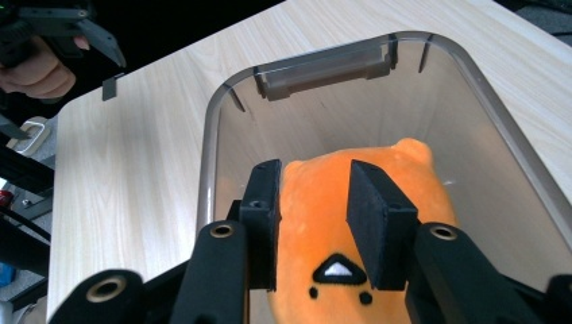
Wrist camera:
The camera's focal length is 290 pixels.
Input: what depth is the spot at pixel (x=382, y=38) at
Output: 196 millimetres or so.
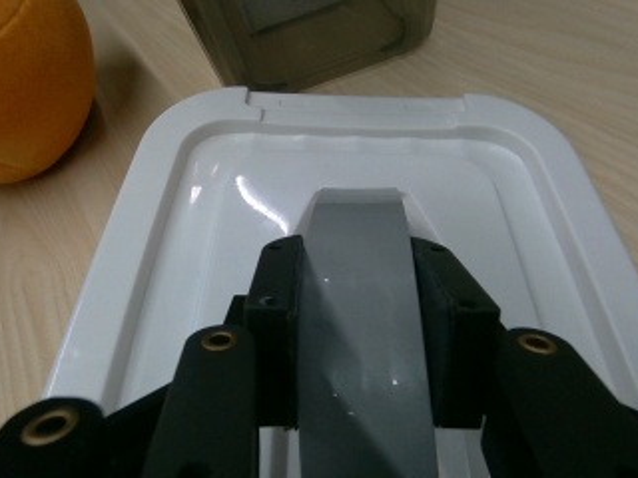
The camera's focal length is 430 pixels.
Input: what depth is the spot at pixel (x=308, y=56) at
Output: 226 millimetres or so.
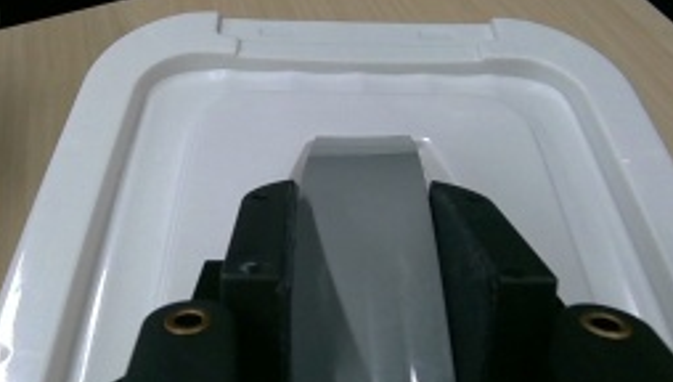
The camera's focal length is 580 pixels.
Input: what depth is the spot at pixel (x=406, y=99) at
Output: 174 millimetres or so.
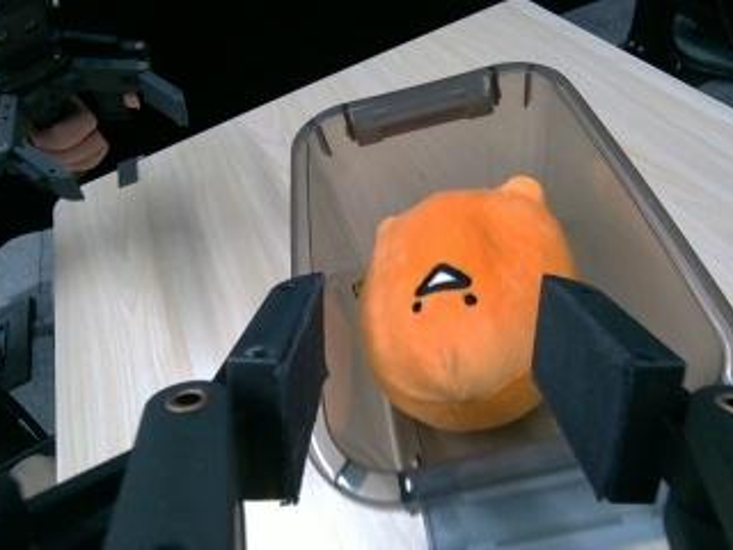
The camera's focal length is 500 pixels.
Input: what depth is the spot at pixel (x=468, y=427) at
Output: 242 millimetres or so.
